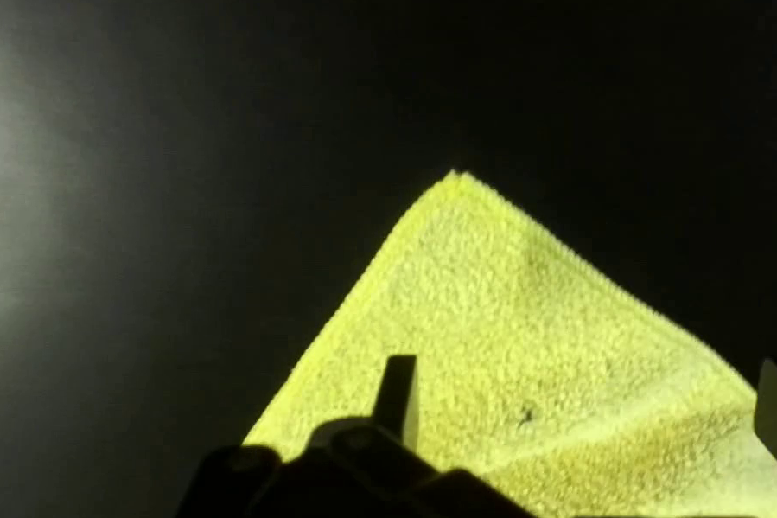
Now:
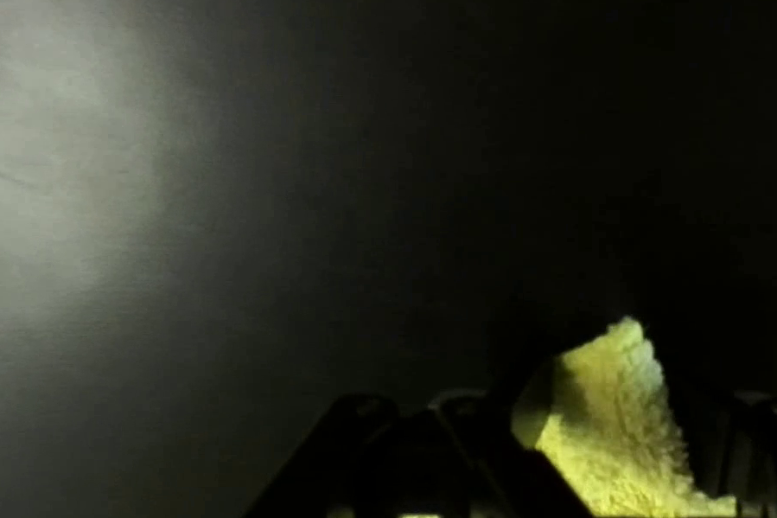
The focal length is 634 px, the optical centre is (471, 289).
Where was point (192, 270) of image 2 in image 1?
[97, 284]
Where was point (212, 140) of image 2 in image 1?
[96, 180]
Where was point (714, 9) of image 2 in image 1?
[464, 43]
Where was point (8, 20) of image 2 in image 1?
out of view
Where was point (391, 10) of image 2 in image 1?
[223, 67]
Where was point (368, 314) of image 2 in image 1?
[249, 299]
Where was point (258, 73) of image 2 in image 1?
[125, 124]
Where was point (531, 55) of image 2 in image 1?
[337, 89]
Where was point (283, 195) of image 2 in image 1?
[163, 216]
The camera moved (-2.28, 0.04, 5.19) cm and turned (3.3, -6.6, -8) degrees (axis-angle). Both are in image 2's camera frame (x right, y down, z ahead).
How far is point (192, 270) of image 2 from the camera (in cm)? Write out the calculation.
In image 1: (97, 284)
Lens distortion: small
Without the rotation = (97, 284) rotated by (-3.3, 6.6, 8) degrees = (191, 276)
Shift in y = 276 - 270 = 6 px, too small to triangulate
Estimated depth ≈ 16.3 cm
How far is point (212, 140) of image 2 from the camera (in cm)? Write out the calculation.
In image 1: (96, 180)
Lens distortion: small
Without the rotation = (96, 180) rotated by (-3.3, 6.6, 8) degrees = (206, 180)
Shift in y = 180 - 140 = 40 px
Pixels from centre = 180 - 289 = -109 px
Depth = (focal length · move down - pixels from centre · move ahead) / shift = (634 · 0.04 - (-109) · 5.19) / 40 = (25.36 - (-565.71)) / 40 = 591.07 / 40 = 14.8 cm
